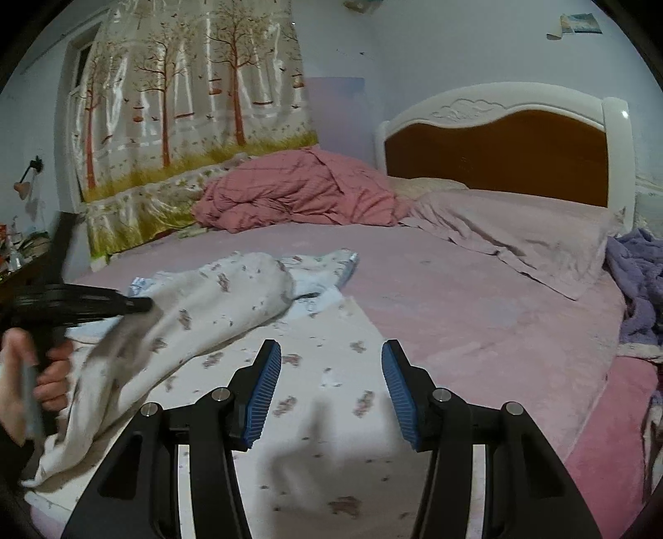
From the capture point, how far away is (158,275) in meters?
0.564

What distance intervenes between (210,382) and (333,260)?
13.90 inches

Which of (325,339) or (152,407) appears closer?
(152,407)

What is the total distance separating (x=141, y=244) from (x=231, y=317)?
1257 mm

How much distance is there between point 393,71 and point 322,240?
51.66 inches

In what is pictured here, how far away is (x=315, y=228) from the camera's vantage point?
822mm

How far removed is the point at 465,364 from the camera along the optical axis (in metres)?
0.217

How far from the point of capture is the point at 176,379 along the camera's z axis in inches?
8.06

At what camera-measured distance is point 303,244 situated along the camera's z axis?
0.678 meters

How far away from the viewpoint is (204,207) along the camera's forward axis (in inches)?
38.61

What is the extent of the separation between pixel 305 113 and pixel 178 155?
0.755 metres

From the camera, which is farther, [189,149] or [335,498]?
[189,149]

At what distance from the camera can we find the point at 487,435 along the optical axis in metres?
0.059

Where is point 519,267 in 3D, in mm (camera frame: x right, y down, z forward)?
(343, -23, 373)

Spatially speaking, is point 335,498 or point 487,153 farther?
point 487,153

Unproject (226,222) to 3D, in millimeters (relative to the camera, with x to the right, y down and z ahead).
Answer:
(-450, -248, 1000)

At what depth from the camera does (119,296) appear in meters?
0.199
